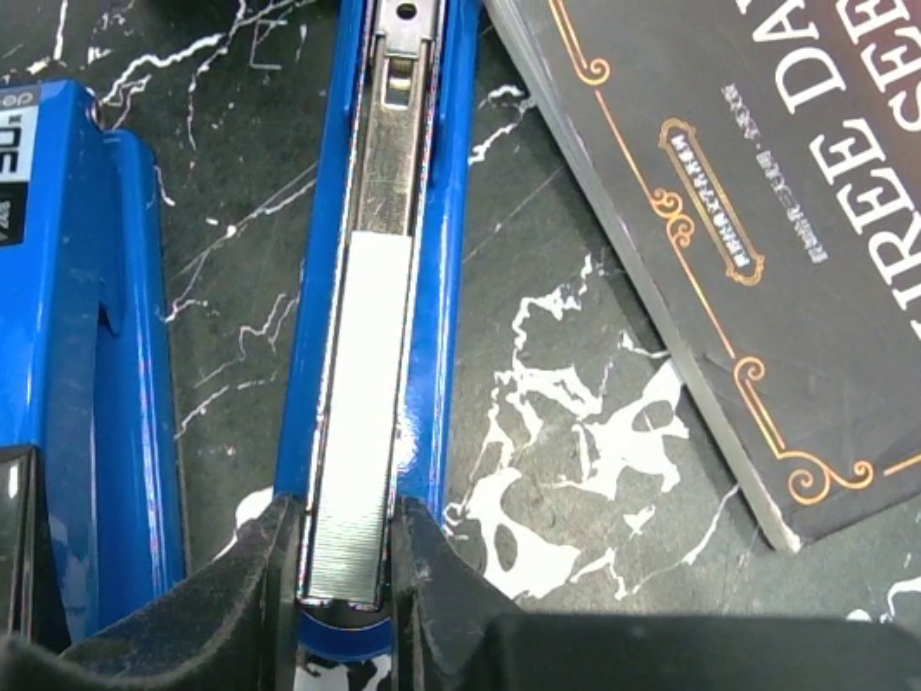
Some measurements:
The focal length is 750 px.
| sideways alignment to the book at (x=840, y=156) | 105 mm right |
